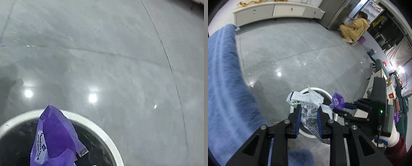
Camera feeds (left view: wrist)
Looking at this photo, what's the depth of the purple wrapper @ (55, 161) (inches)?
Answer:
3.7 in.
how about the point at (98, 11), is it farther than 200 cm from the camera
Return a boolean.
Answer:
False
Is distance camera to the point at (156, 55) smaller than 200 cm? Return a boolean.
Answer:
True
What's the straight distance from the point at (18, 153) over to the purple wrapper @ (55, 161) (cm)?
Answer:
24.2 cm.
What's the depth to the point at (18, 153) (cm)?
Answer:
28.3 cm.
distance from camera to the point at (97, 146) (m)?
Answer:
0.290 m.
